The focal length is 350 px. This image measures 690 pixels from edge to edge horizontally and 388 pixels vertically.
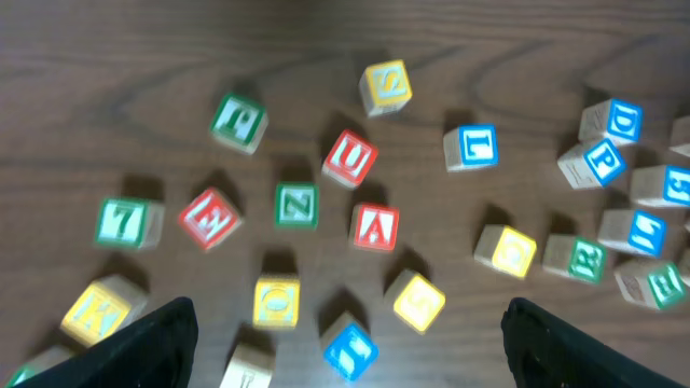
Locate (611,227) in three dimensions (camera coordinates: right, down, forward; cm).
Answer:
(22.7, 2.9, 29.9)

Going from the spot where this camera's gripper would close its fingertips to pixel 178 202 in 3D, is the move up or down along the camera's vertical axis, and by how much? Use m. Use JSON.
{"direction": "up", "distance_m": 0.028}

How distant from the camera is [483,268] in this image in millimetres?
294

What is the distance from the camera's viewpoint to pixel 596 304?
0.307 metres

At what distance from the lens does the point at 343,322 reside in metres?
0.258

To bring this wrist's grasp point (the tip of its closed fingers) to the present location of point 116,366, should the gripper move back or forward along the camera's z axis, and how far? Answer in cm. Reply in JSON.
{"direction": "back", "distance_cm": 2.8}

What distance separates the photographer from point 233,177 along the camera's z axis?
271 millimetres

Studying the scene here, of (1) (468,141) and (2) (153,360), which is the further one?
(1) (468,141)

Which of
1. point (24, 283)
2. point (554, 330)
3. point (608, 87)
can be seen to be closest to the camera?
point (554, 330)

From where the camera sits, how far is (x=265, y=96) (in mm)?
279

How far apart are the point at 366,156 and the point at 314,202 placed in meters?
0.050

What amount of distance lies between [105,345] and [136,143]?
23.5 centimetres

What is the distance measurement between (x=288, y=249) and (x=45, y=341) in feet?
0.594

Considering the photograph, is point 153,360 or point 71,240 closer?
point 153,360

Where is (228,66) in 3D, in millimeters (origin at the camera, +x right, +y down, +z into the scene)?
(-95, -101, 276)

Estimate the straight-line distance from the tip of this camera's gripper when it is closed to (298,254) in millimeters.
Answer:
183

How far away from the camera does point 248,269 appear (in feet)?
0.880

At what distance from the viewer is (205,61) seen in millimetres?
274

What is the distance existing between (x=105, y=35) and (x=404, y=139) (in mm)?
247

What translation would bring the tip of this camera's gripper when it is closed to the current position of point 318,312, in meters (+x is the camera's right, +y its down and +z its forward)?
(-0.022, 0.058, 0.178)

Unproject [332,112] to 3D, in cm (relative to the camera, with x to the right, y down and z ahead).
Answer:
(-1.2, -6.6, 28.5)

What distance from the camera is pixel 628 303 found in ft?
1.020

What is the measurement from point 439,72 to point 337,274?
0.190 metres

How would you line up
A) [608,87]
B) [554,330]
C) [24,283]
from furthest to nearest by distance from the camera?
[608,87]
[24,283]
[554,330]

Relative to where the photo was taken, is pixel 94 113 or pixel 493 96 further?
pixel 493 96

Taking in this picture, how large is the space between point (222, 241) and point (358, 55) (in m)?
0.186

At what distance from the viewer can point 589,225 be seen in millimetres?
311
